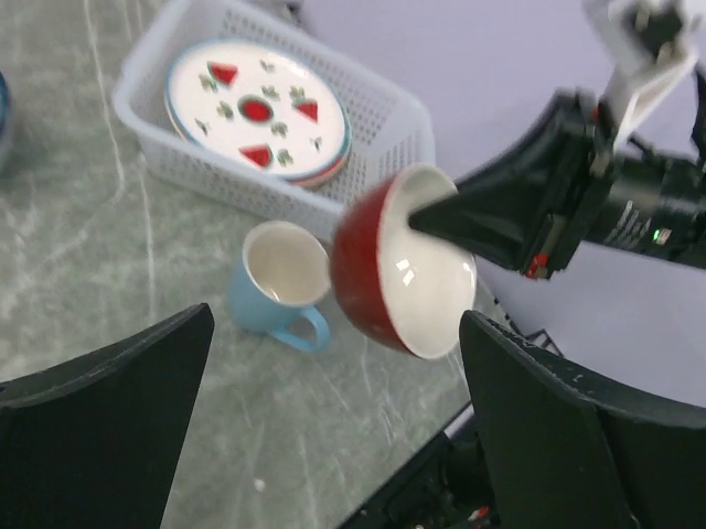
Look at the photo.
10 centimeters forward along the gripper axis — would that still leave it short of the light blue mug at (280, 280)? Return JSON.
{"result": true}

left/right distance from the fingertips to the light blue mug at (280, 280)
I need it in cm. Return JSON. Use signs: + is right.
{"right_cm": -7.0}

